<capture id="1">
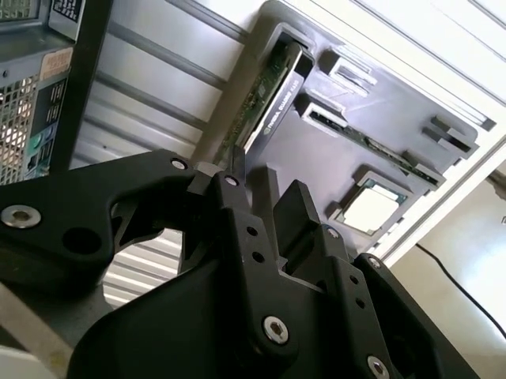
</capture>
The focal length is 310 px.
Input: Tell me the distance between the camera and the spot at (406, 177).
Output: around 293mm
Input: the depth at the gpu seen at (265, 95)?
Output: around 187mm
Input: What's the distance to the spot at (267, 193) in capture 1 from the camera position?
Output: around 250mm
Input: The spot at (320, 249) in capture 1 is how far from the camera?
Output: around 107mm
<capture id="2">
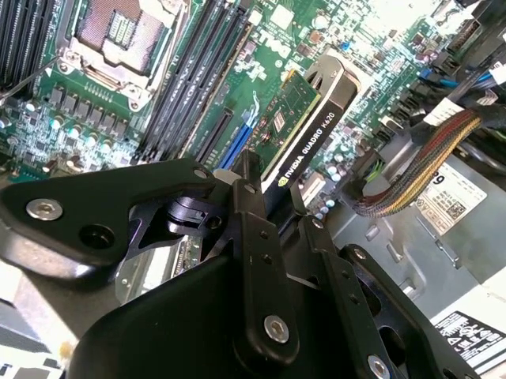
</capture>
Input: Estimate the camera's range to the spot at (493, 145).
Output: around 256mm
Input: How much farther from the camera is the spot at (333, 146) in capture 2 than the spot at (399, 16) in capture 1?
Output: 51mm
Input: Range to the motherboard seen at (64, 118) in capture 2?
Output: around 255mm
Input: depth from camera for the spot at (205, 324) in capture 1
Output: around 64mm
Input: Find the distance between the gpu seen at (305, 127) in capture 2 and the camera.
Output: around 120mm
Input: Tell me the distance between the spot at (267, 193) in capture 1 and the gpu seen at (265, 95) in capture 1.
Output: around 87mm
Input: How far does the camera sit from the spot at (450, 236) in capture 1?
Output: around 1516mm
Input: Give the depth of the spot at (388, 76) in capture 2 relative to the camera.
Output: around 250mm
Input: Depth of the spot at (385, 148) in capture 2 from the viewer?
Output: around 272mm
